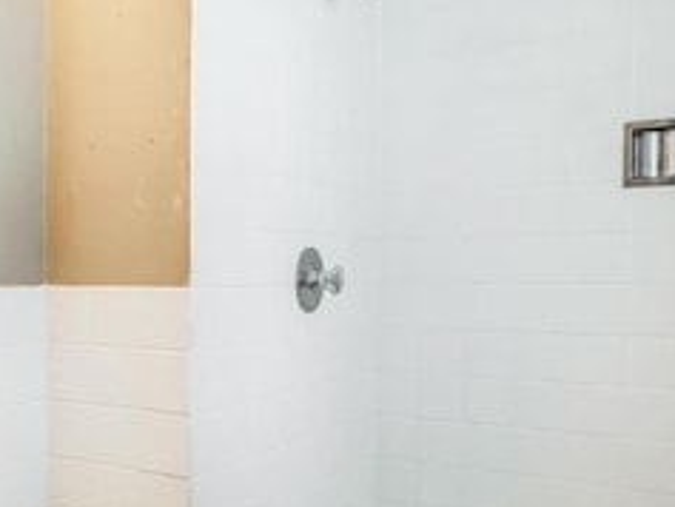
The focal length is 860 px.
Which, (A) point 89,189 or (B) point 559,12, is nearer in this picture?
(A) point 89,189

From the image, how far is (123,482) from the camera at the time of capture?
1556mm

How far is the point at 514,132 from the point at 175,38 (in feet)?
3.25

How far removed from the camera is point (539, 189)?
221 cm

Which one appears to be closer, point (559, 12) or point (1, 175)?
point (1, 175)

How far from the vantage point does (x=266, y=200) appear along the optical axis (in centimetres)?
178

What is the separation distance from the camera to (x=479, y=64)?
2.27 m

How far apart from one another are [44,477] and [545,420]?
3.88 ft

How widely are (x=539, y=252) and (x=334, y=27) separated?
712 mm

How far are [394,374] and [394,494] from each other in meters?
0.31

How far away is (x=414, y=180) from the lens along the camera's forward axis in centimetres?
232

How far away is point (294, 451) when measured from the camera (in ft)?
6.25

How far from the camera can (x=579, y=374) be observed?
7.15 feet

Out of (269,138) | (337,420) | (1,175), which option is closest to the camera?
(1,175)

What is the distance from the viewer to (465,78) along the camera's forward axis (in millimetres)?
2280

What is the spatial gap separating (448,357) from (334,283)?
0.47 m

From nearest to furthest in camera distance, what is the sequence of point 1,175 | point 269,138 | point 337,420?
point 1,175
point 269,138
point 337,420

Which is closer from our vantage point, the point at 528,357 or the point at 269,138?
the point at 269,138

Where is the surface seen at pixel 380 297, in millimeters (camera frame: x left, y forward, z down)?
(-90, 2342, 114)

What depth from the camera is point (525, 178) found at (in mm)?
2221

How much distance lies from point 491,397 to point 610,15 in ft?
2.99

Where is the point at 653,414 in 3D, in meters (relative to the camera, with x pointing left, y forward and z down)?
(-0.65, 2.13, 0.35)

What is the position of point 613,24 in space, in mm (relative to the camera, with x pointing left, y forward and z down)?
(-580, 2160, -511)
